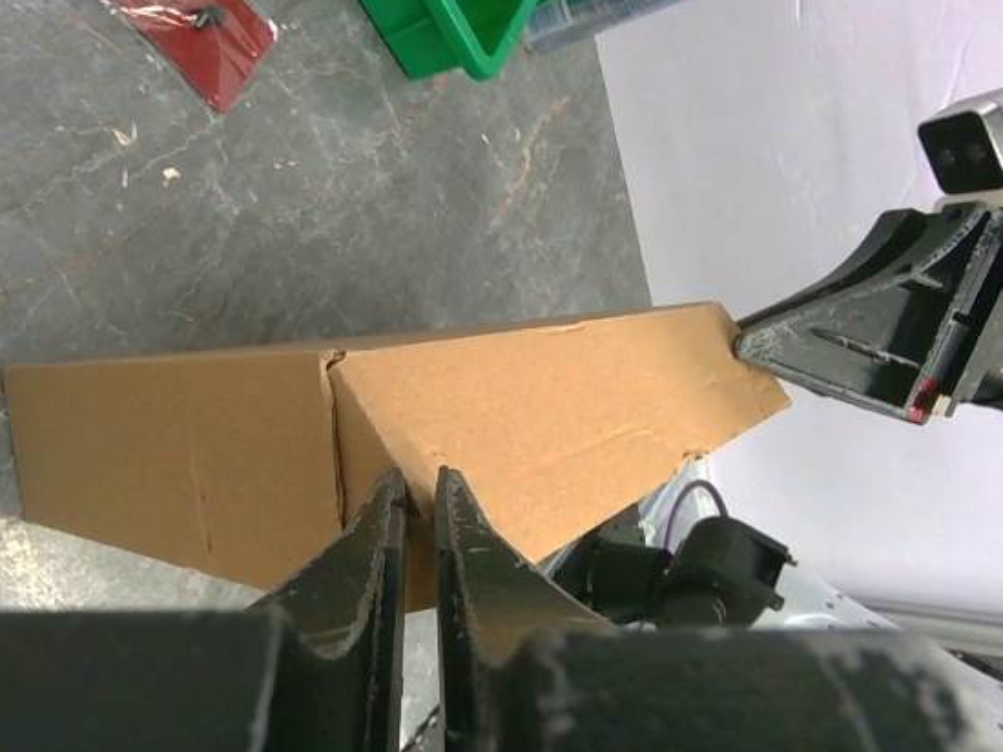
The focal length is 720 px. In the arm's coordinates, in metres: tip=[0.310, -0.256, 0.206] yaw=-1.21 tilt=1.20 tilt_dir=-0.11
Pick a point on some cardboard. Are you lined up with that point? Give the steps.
Cardboard: at (227, 462)
Spot straight below the gripper: (419, 489)
Offset right in the image: about -0.010 m
Offset up in the image: about 0.007 m
Image right, in the arm's axes = (cos(yaw), sin(yaw)) = (cos(-1.21), sin(-1.21)) = (0.353, -0.936)
Image up, in the arm's axes = (-sin(yaw), cos(yaw)) = (0.936, 0.353)
Move = offset right * image right + offset up * image up = -0.010 * (0.353, -0.936) + 0.007 * (0.936, 0.353) = (0.003, 0.012) m
New position = tip + move = (0.310, -0.256) + (0.003, 0.012) = (0.313, -0.244) m
Length of the move = sqrt(0.003^2 + 0.012^2) = 0.012 m
Lined up (within 0.02 m)? 0.012 < 0.02, so yes
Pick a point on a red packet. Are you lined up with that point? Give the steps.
Red packet: at (177, 0)
Spot straight below the gripper: (419, 489)
Offset right in the image: about 0.044 m, ignoring height (the point only appears left of the landing spot because of the viewpoint)
Offset up in the image: about 0.223 m
Image right, in the arm's axes = (cos(yaw), sin(yaw)) = (cos(-1.21), sin(-1.21)) = (0.353, -0.936)
Image up, in the arm's axes = (-sin(yaw), cos(yaw)) = (0.936, 0.353)
Move = offset right * image right + offset up * image up = 0.044 * (0.353, -0.936) + 0.223 * (0.936, 0.353) = (0.224, 0.038) m
New position = tip + move = (0.310, -0.256) + (0.224, 0.038) = (0.534, -0.218) m
Length of the move = sqrt(0.224^2 + 0.038^2) = 0.227 m
Lined up (within 0.02 m)? 0.227 >= 0.02, so no
